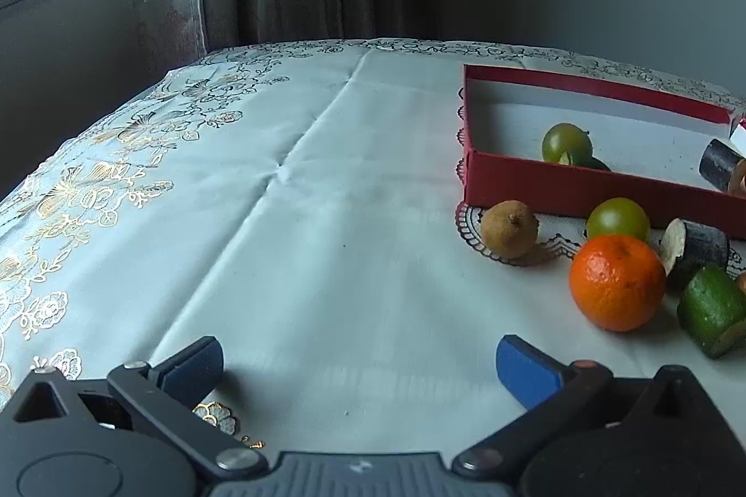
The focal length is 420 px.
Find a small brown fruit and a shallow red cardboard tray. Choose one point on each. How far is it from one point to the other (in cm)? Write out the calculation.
Small brown fruit: pixel (509, 226), depth ≈ 18.5 cm
Shallow red cardboard tray: pixel (553, 188), depth ≈ 21.0 cm
Offset across the image ≈ 4.2 cm
Depth offset = 21.0 - 18.5 = 2.5 cm
Total distance = √(offset across the image² + depth offset²) = √(4.2² + 2.5²) = 4.9 cm
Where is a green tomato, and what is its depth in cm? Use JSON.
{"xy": [565, 138], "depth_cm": 23.6}
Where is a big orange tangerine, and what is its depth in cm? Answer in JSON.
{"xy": [617, 276], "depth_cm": 14.5}
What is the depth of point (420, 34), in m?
1.23
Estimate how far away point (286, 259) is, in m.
0.20
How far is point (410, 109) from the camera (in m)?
0.35
